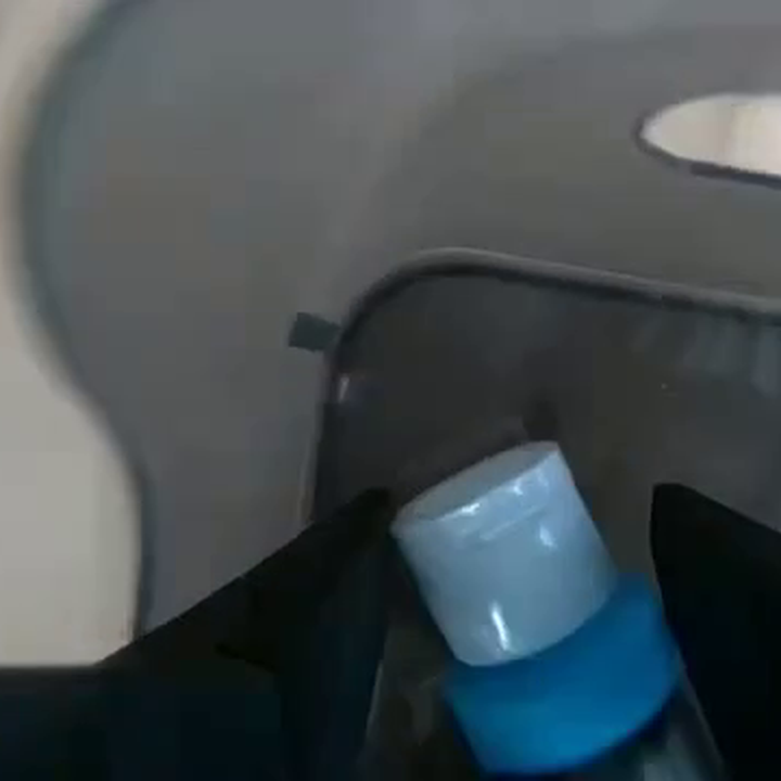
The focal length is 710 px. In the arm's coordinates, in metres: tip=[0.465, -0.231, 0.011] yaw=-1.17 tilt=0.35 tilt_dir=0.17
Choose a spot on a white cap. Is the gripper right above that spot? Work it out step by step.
White cap: pixel (493, 532)
Spot straight below the gripper: (536, 510)
Error right in the picture ≈ -0.009 m
Error up in the picture ≈ 0.000 m
Picture right, in the arm's axes = (cos(yaw), sin(yaw)) = (cos(-1.17), sin(-1.17)) = (0.390, -0.921)
Picture up, in the arm's axes = (-sin(yaw), cos(yaw)) = (0.921, 0.390)
Move = error right · picture right + error up · picture up = -0.009 · (0.390, -0.921) + 0.000 · (0.921, 0.390) = (-0.004, 0.008) m
Target = tip + move = (0.465, -0.231) + (-0.004, 0.008) = (0.461, -0.223) m
Length of the move = √((-0.004)² + 0.008²) = 0.009 m
Lined up (within 0.02 m)? 0.009 < 0.02, so yes
